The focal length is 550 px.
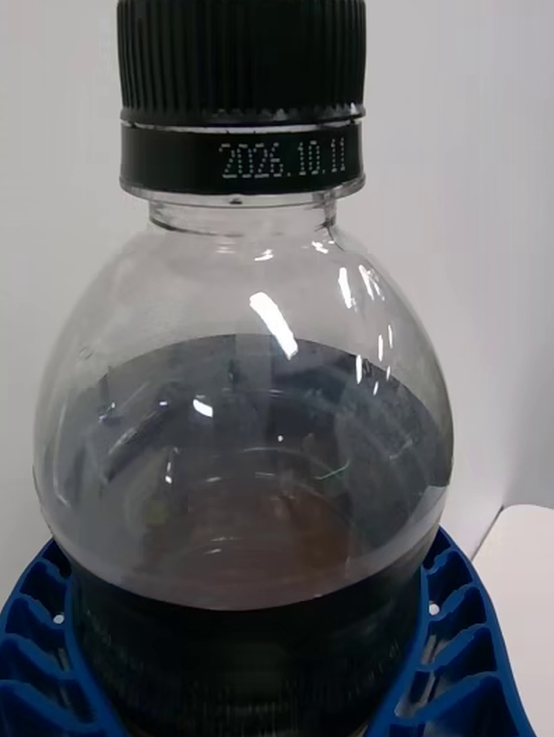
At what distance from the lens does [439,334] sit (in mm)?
479

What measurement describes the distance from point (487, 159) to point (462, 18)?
0.126 m

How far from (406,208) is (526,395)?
1.446 feet

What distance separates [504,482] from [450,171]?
43.3 cm

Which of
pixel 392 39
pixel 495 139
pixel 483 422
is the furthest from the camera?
pixel 483 422

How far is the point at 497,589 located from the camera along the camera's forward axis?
0.617m

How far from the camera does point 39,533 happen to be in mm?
206

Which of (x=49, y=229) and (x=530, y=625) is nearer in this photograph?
(x=49, y=229)

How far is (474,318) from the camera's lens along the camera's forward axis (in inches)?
21.32

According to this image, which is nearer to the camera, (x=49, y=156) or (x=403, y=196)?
(x=49, y=156)

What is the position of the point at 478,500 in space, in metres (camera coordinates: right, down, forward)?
(0.230, 0.151, 0.644)

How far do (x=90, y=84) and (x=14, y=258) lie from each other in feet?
0.226

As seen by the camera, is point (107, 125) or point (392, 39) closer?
point (107, 125)

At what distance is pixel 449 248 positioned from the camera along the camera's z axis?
46.5 centimetres

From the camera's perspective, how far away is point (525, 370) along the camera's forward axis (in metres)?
0.713

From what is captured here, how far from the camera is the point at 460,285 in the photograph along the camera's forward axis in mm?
498

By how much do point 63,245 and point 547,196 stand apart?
2.125 feet

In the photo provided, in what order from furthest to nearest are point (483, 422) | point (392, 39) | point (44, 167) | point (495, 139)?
point (483, 422) → point (495, 139) → point (392, 39) → point (44, 167)

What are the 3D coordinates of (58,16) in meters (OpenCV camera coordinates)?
(-0.074, -0.119, 0.176)

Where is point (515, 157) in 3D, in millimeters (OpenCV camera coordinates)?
(244, -217, 564)

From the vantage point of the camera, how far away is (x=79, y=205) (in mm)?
195

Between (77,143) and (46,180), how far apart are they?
0.73 inches

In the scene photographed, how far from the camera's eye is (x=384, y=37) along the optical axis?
0.336 m
